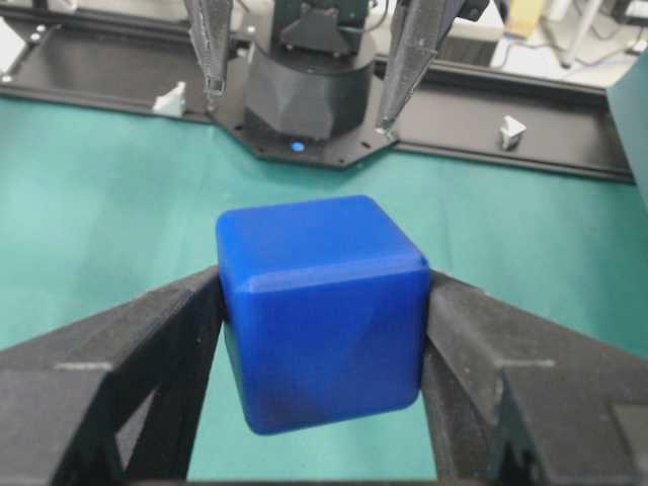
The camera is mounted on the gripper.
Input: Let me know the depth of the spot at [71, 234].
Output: roughly 21.4 in
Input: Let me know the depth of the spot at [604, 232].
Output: roughly 24.9 in
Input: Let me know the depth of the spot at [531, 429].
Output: roughly 3.1 in
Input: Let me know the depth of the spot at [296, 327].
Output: roughly 5.1 in
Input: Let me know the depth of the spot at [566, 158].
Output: roughly 26.9 in
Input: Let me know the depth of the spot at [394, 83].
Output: roughly 11.1 in
